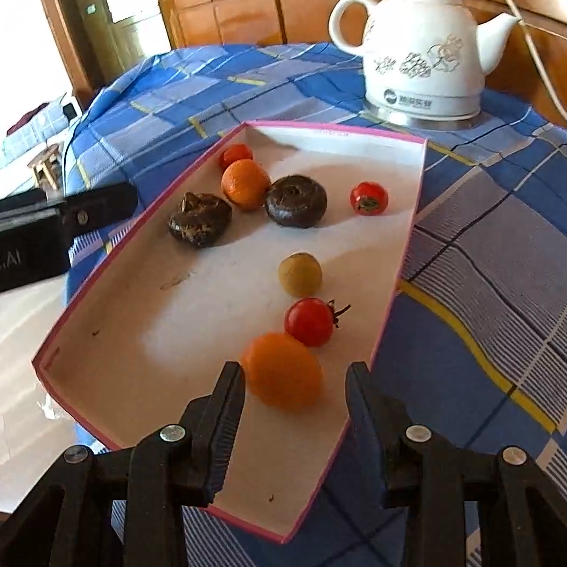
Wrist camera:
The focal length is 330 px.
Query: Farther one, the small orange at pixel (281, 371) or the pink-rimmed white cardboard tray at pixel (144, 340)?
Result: pink-rimmed white cardboard tray
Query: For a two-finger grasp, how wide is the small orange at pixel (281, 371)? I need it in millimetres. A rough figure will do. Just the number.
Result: 40
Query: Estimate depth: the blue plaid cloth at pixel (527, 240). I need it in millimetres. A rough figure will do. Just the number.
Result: 208
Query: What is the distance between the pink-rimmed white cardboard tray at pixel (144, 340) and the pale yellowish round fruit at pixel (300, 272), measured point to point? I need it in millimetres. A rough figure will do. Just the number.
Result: 109
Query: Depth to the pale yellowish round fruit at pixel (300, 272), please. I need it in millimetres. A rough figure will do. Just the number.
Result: 186
